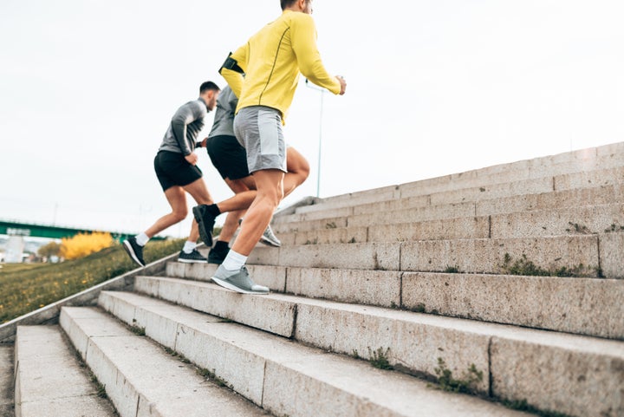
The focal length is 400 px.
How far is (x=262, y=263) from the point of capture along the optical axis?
14.6 ft

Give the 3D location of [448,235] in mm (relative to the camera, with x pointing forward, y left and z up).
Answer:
(3201, -1101, -217)

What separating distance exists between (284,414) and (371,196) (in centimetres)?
541

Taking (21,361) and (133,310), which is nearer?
(21,361)

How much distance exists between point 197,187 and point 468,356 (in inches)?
164

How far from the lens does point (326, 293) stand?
9.55ft

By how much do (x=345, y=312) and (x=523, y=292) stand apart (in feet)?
2.92

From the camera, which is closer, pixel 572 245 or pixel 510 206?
pixel 572 245

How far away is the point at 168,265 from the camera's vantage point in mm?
5906

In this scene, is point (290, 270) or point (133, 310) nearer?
point (290, 270)

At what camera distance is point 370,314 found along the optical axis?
82.8 inches

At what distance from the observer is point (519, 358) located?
146cm

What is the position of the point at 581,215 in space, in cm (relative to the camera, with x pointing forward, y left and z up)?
(251, -171, -4)

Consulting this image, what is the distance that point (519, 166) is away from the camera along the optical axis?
516 cm

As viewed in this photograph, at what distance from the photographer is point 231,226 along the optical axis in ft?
14.0

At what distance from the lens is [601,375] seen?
4.07ft

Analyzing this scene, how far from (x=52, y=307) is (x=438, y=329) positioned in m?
5.61

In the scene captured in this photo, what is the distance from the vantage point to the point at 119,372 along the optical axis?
2.50 m

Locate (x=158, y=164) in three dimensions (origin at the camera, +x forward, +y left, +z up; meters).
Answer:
(5.15, 2.00, 0.57)

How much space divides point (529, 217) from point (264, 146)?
6.34 ft

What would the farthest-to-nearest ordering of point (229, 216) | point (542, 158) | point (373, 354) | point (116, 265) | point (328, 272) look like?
1. point (116, 265)
2. point (542, 158)
3. point (229, 216)
4. point (328, 272)
5. point (373, 354)

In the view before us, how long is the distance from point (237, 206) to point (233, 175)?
0.39 meters

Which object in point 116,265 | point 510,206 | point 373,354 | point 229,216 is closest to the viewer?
point 373,354
